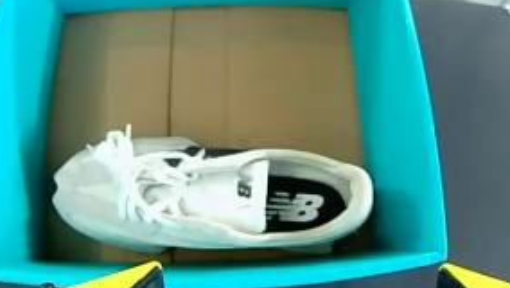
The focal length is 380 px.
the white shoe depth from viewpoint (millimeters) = 277
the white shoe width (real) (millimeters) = 72
